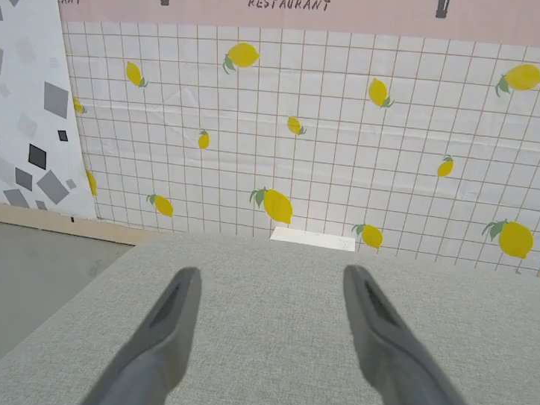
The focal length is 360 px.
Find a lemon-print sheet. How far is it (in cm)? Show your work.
Position in the image: (406, 143)
Edges: (329, 233), (346, 33)
Apparent size = sqrt((346 - 329)^2 + (233 - 33)^2) = 201 px
True size ≈ 45.4 cm
Depth = focal length * true size / apparent size = 360 * 45.4 / 201 = 81.3 cm
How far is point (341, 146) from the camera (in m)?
0.845
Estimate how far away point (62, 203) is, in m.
1.079
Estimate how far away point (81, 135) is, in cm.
96.8
